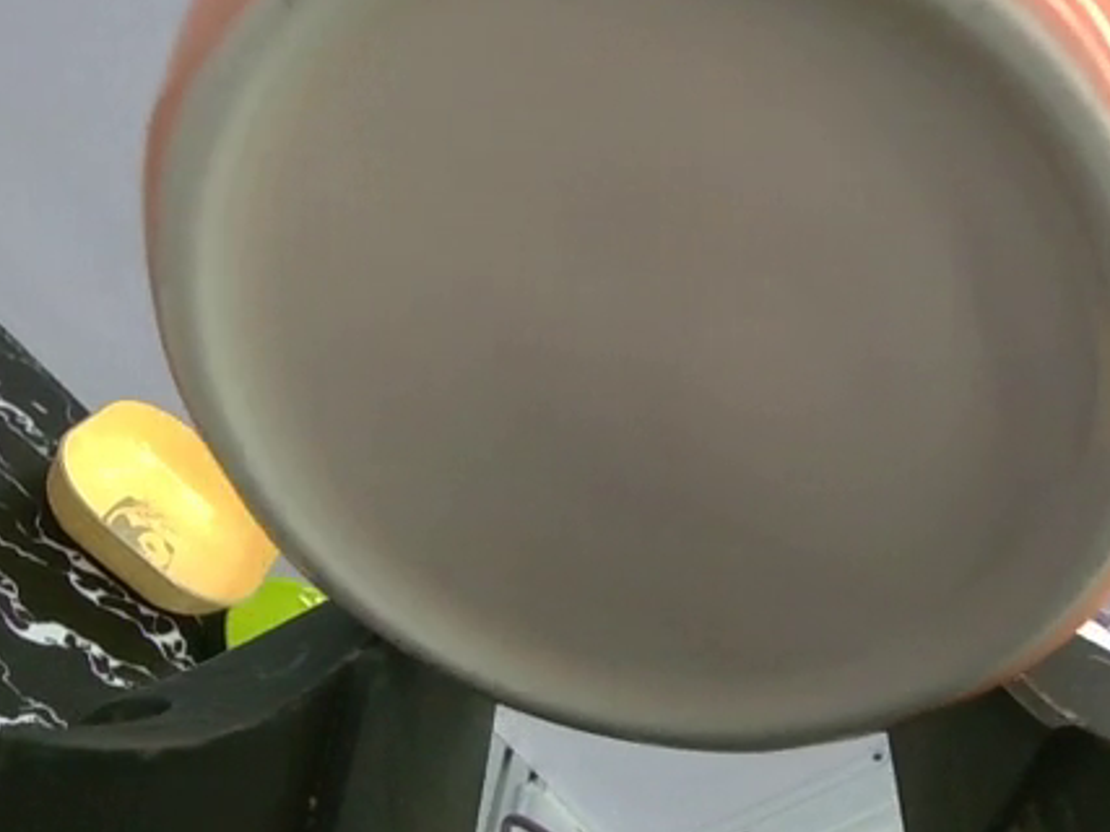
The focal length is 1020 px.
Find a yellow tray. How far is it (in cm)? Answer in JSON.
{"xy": [139, 490], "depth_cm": 64.8}
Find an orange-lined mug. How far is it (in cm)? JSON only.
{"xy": [697, 230], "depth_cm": 7.4}
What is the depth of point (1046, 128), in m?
0.07
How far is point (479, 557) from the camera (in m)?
0.09
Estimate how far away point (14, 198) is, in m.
0.70
